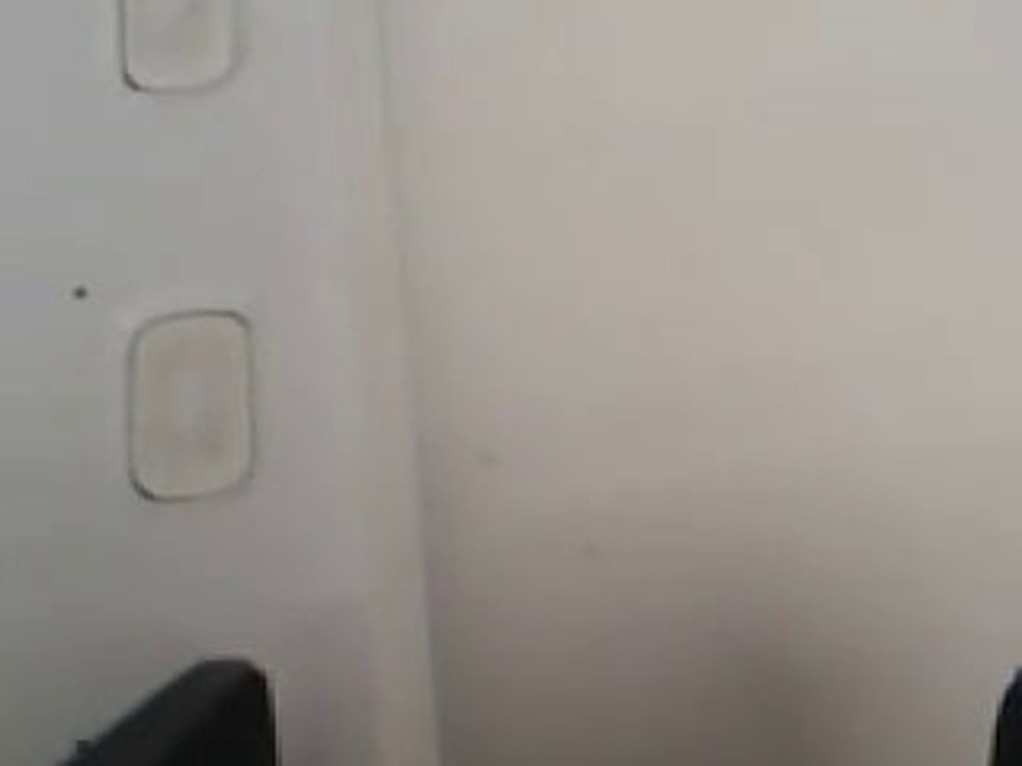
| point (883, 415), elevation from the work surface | 0.0 cm |
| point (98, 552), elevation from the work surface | 2.7 cm |
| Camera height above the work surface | 16.3 cm |
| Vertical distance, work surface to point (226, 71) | 2.5 cm |
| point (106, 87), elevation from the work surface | 2.6 cm |
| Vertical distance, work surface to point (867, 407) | 0.0 cm |
